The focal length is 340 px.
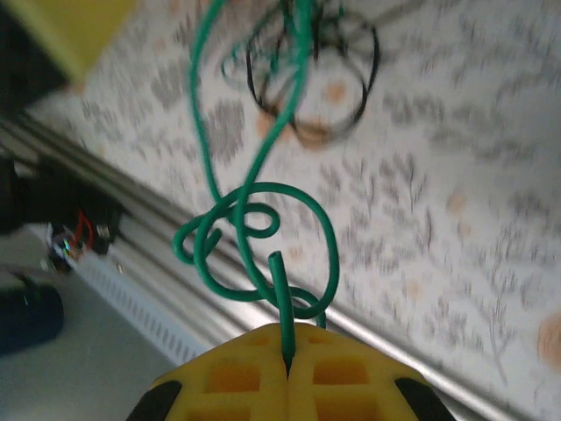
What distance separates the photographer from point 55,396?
1.560 feet

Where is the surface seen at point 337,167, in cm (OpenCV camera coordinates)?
(4.4, -3.4, 27.4)

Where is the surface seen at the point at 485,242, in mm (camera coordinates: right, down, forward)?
(133, 21, 223)

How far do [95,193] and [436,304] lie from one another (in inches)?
15.62

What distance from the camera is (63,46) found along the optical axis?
0.090 metres

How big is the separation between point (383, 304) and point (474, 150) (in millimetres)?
126

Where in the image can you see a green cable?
(254, 237)

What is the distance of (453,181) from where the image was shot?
232 mm

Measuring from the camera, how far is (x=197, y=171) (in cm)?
34.8

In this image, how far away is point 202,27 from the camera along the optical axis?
1.126 feet

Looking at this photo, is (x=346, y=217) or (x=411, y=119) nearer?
(x=411, y=119)

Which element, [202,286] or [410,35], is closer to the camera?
[410,35]

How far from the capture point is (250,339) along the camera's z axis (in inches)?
3.14

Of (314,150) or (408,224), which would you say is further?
(314,150)

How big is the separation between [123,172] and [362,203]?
29.4 cm

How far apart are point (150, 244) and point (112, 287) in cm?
8.6

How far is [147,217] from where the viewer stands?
1.264 feet

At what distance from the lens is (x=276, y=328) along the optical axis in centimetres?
8.5
